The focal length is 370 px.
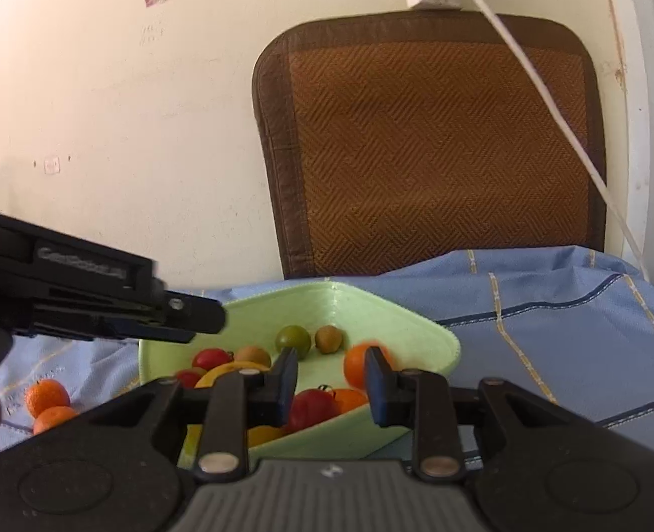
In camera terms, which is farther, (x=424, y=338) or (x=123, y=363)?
(x=123, y=363)

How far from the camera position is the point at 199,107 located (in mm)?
375

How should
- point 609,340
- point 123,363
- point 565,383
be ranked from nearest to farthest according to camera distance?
point 565,383, point 609,340, point 123,363

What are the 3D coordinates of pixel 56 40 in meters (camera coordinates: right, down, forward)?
(-0.378, -0.314, 0.348)

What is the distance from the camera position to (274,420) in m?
0.092

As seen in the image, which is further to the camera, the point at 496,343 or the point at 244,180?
the point at 244,180

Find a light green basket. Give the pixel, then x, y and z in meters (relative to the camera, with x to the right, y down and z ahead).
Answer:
(418,336), at (0.059, 0.045, 0.235)

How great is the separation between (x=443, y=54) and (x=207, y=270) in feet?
1.173

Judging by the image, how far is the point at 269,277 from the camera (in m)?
0.433

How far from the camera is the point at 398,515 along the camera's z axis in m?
0.045

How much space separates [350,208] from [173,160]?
8.38 inches

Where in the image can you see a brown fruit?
[253, 355]

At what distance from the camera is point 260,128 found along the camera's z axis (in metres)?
0.357

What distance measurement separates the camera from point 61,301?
11.9cm

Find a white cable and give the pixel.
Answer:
(548, 102)

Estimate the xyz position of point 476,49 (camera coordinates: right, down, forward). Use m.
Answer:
(0.150, -0.217, 0.308)

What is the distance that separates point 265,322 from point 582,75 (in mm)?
428

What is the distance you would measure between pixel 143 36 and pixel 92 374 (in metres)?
0.379

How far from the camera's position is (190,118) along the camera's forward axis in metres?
0.380

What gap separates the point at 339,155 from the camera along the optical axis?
36.2cm
